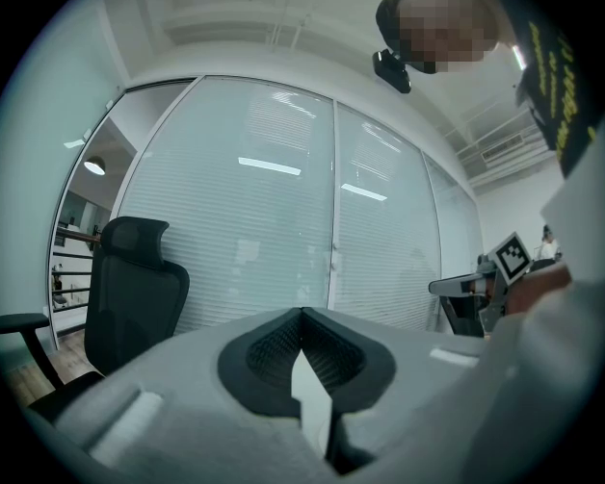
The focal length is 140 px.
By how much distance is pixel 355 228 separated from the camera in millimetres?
741

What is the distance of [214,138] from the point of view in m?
0.60

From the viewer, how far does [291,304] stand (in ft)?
1.99

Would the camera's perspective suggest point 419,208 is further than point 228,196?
Yes

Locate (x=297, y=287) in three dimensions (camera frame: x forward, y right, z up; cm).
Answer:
(62.4, -2.3, -20.0)

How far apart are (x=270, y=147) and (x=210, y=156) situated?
1.009 ft

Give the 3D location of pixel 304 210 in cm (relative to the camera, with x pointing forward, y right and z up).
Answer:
(68.1, 1.1, 15.2)

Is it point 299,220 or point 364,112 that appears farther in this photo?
point 364,112

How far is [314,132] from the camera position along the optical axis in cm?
77.4

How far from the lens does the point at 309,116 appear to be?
0.79 metres

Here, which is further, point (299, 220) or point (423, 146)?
point (423, 146)

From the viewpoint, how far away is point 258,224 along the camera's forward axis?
614mm

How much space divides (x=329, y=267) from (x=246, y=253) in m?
0.38

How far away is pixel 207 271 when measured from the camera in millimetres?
531

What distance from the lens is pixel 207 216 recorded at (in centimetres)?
55.6

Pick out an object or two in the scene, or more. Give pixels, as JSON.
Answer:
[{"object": "black chair", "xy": [130, 285]}]

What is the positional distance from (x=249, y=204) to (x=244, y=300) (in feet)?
1.36

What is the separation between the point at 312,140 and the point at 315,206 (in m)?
0.44
